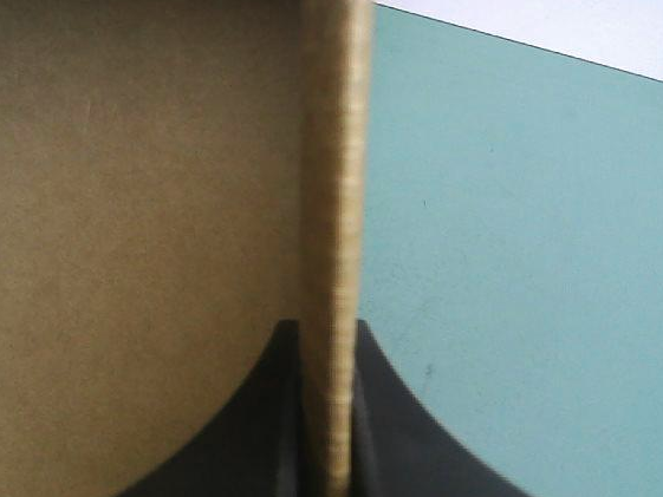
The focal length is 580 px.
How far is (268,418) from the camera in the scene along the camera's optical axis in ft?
0.273

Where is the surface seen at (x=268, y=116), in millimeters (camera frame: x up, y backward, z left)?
(34, -148, 16)

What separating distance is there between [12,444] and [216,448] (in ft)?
0.427

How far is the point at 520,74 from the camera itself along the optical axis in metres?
0.584

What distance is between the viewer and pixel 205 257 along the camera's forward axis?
0.157 m

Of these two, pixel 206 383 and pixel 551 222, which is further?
pixel 551 222

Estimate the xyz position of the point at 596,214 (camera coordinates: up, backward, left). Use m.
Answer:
(0.031, -0.530, -0.236)

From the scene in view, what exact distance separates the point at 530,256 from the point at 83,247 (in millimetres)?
425

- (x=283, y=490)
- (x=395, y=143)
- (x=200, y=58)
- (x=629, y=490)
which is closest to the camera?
(x=283, y=490)

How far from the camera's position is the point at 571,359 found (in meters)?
0.478

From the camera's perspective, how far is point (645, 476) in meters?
0.448

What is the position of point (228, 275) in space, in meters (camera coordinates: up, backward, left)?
(-0.007, -0.158, 0.028)

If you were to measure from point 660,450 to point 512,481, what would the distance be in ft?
0.383

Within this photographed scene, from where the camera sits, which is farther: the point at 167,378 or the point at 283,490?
the point at 167,378

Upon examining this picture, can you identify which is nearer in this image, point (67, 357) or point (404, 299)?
point (67, 357)

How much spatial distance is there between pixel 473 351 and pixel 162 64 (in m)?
0.386

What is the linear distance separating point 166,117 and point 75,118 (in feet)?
0.078

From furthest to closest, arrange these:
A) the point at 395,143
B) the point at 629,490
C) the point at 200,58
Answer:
the point at 395,143, the point at 629,490, the point at 200,58

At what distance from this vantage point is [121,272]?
0.159 m

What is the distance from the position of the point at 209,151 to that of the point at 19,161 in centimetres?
5.1

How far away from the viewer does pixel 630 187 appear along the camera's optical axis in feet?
1.785

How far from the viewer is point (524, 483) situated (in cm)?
44.0

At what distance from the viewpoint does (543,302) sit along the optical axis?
0.495 meters
